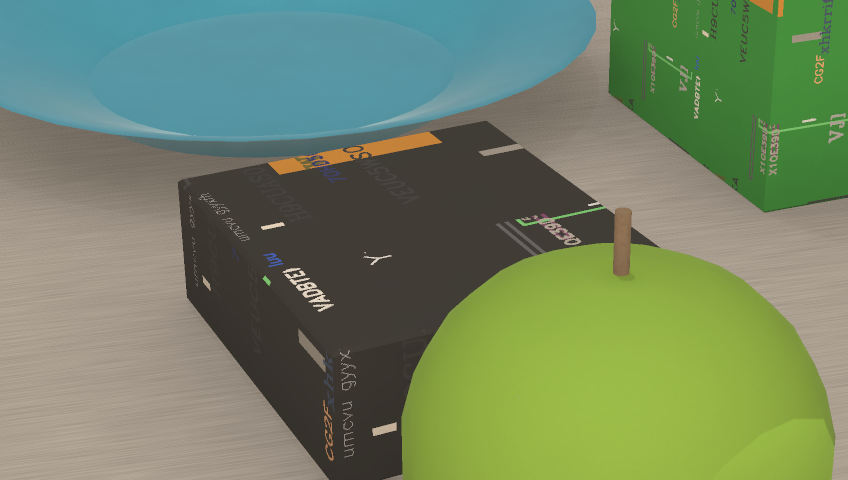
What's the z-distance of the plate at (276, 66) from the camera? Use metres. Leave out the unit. 0.525
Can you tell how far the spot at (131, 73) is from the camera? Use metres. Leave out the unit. 0.521
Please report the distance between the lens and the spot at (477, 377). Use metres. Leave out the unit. 0.266
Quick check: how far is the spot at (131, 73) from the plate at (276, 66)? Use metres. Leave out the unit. 0.041
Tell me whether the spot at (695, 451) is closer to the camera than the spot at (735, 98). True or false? true
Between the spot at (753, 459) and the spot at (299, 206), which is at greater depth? spot at (299, 206)
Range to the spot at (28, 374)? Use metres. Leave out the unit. 0.375
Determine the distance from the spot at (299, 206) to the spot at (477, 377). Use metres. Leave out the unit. 0.118
